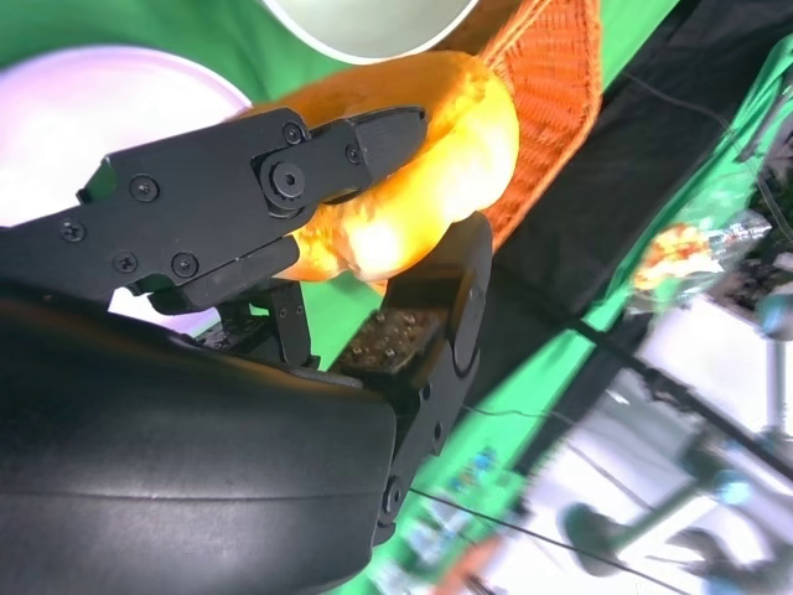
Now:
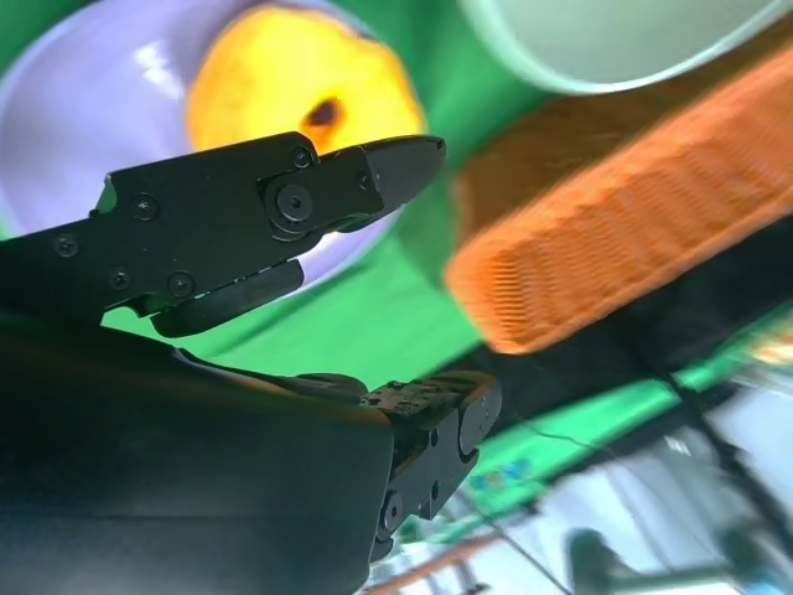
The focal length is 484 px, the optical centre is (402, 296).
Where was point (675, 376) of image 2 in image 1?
[585, 320]
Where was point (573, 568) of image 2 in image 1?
[574, 543]
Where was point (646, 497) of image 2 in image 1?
[613, 457]
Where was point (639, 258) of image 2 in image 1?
[498, 209]
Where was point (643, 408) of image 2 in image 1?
[571, 363]
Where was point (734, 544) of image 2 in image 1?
[693, 460]
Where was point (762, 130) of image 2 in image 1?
[548, 89]
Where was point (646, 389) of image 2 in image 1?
[566, 342]
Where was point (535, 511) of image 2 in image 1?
[524, 511]
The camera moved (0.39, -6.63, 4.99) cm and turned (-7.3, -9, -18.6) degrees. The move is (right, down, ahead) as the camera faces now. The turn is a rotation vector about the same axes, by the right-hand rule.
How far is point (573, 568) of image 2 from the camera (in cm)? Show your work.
In image 1: (574, 543)
Lens distortion: small
Corrected for the turn = (574, 543) rotated by (7.3, 9, 18.6) degrees = (570, 534)
Parallax in y = 534 - 568 = -34 px
Pixels from centre = 534 - 296 = 238 px
Depth = (focal length * move down - pixels from centre * move ahead) / parallax = (484 * (-6.63) - 238 * 4.99) / (-34) = (-3208.92 - 1187.62) / (-34) = -4396.54 / (-34) = 129.3 cm
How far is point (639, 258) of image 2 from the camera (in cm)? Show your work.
In image 1: (498, 209)
Lens distortion: small
Corrected for the turn = (498, 209) rotated by (7.3, 9, 18.6) degrees = (619, 190)
Parallax in y = 190 - 258 = -68 px
Pixels from centre = 190 - 296 = -106 px
Depth = (focal length * move down - pixels from centre * move ahead) / parallax = (484 * (-6.63) - (-106) * 4.99) / (-68) = (-3208.92 - (-528.94)) / (-68) = -2679.98 / (-68) = 39.4 cm
